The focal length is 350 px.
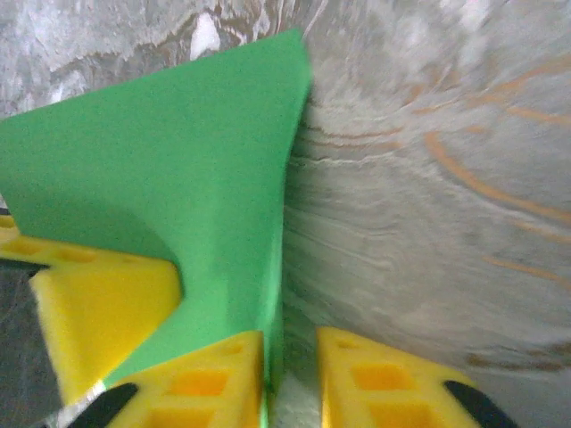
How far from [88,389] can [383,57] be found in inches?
4.37

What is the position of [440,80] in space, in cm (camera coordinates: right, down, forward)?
(3.4, -3.0, 7.8)

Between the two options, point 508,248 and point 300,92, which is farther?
point 300,92

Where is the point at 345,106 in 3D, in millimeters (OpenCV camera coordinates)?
(16, -30, 95)

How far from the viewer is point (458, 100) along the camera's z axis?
0.246ft

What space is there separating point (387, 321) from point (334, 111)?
0.06 m

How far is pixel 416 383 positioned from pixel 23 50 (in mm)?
501

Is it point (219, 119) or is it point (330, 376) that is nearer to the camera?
point (330, 376)

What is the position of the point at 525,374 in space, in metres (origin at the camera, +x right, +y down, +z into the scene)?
(0.047, 0.031, 0.068)

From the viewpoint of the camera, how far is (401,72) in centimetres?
8.4

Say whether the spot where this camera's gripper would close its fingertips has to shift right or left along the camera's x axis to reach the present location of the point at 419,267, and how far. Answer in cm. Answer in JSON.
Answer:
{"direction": "right", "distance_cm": 3.0}

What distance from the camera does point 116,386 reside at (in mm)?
64

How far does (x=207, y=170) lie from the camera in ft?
0.37

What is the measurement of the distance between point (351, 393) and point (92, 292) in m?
0.07

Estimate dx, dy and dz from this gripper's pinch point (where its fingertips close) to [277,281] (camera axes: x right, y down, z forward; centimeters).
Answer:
(-0.4, -1.4, 1.6)

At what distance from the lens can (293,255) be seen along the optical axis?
4.33 inches

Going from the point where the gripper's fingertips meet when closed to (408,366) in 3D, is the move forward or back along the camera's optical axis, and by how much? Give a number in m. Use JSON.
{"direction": "back", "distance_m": 0.024}

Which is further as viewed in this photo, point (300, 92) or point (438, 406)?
point (300, 92)

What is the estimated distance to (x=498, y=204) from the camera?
0.07m

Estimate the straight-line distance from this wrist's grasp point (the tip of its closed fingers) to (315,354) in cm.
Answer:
1.5

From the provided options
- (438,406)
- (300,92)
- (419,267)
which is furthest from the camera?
(300,92)

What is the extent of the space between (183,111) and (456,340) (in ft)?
0.33

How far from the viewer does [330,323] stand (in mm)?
101

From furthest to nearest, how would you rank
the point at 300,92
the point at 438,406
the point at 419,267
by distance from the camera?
the point at 300,92
the point at 419,267
the point at 438,406

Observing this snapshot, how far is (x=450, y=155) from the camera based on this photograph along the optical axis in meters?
0.08

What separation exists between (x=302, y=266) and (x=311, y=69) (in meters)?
0.06

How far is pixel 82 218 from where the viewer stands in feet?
0.36
